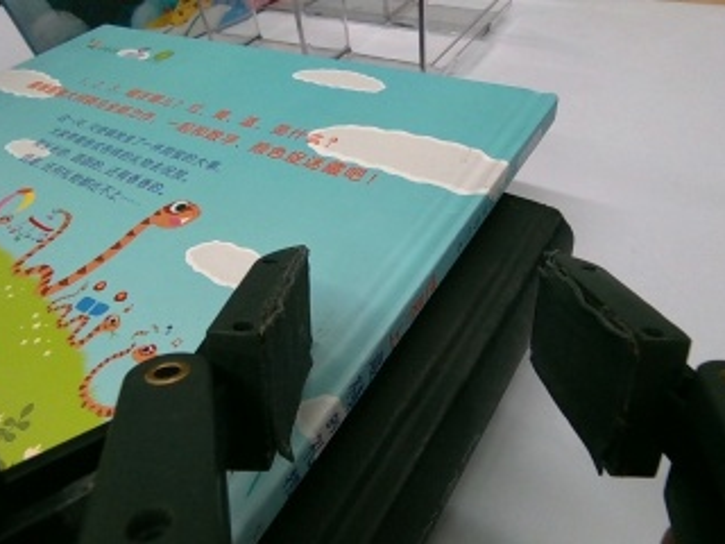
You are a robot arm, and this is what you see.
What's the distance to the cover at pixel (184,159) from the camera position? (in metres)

About 0.183 m.

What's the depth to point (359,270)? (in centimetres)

12.3 cm from the camera.

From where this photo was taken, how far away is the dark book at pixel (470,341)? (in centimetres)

Depth: 12.8 cm.

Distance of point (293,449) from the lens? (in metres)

Approximately 0.088 m.

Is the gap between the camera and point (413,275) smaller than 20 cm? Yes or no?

yes

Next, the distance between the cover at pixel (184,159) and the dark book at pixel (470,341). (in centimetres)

The distance is about 12.4 cm.

